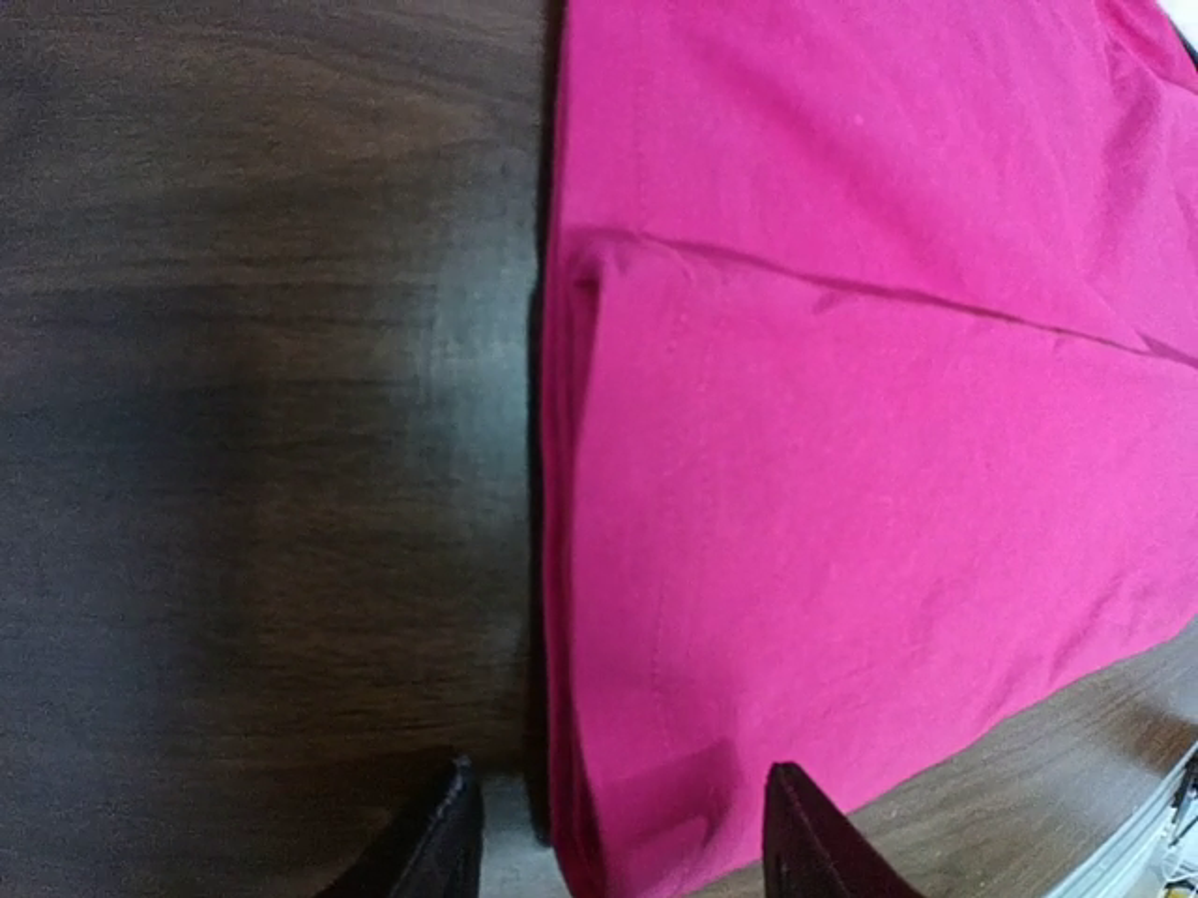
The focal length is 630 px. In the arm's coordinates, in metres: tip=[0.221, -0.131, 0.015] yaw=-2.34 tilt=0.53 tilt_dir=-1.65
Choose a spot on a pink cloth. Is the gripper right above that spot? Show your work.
Pink cloth: pixel (871, 410)
Where the gripper would land: (601, 769)
Gap right in the image ≈ 0.057 m
Gap up in the image ≈ 0.062 m
Image right, in the arm's axes = (cos(yaw), sin(yaw)) = (cos(-2.34), sin(-2.34)) = (-0.696, -0.718)
Image up, in the arm's axes = (-sin(yaw), cos(yaw)) = (0.718, -0.696)
Move = gap right × image right + gap up × image up = 0.057 × (-0.696, -0.718) + 0.062 × (0.718, -0.696) = (0.005, -0.084) m
New position = tip + move = (0.221, -0.131) + (0.005, -0.084) = (0.226, -0.215) m
Distance to move = √(0.005² + (-0.084)²) = 0.084 m
Lined up (within 0.02 m)? 0.084 ≥ 0.02, so no
